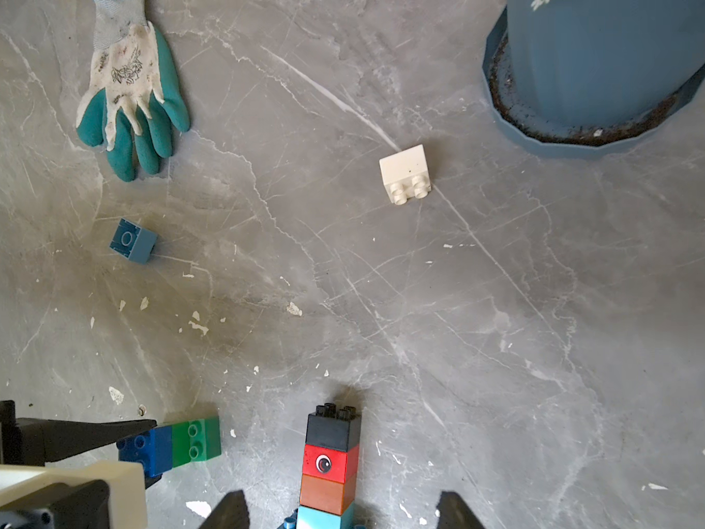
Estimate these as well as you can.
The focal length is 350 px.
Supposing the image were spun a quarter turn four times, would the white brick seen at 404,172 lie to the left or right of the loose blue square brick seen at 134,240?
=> Right
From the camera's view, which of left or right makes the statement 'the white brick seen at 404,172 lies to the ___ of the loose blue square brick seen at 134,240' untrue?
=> Left
